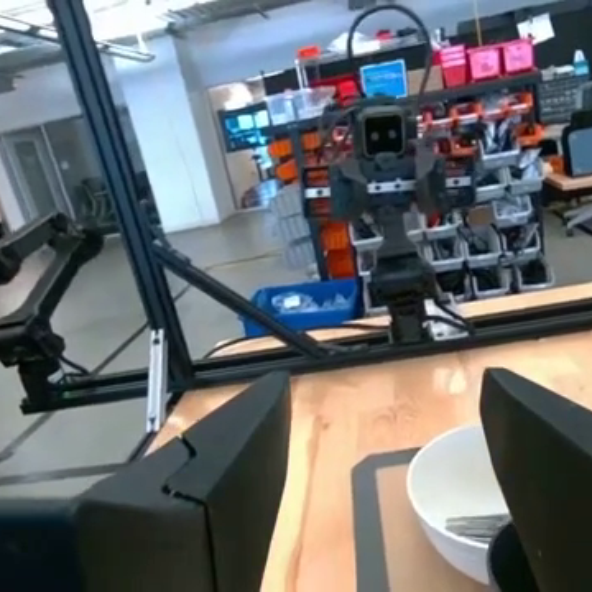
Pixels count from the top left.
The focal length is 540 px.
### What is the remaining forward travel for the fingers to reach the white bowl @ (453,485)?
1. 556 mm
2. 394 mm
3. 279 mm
3.

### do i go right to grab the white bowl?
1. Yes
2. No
1.

